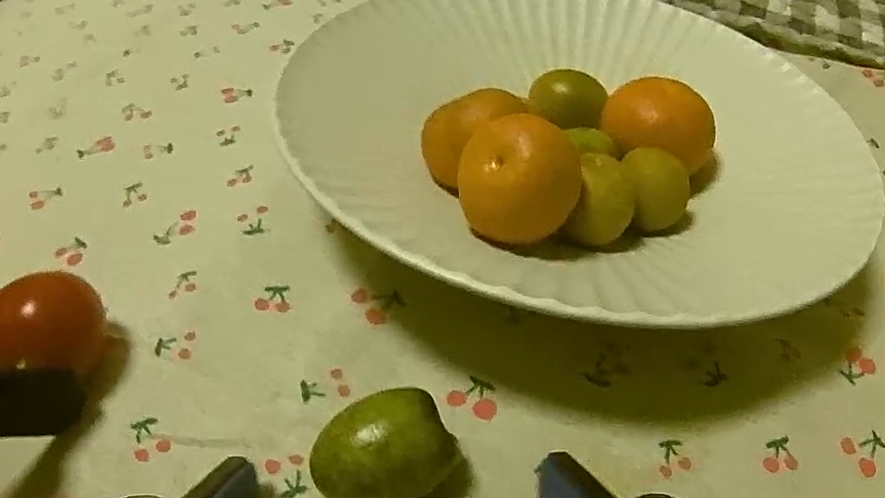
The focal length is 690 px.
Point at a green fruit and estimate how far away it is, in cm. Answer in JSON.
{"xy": [383, 450], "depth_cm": 14.8}
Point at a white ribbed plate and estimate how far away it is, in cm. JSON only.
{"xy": [381, 80], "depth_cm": 24.8}
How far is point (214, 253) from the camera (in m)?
0.219
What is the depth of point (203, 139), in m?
0.272
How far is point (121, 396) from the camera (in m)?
0.182
